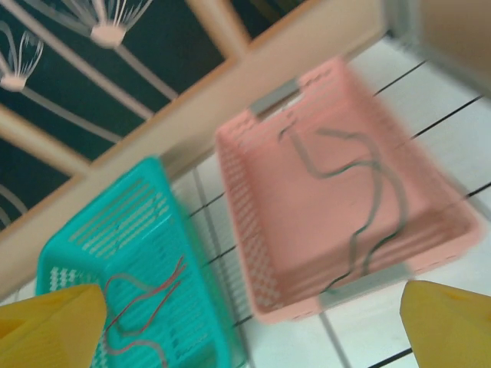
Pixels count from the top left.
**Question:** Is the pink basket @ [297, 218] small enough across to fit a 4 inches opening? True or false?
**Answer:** False

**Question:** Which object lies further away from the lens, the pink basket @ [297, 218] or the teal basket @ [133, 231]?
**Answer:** teal basket

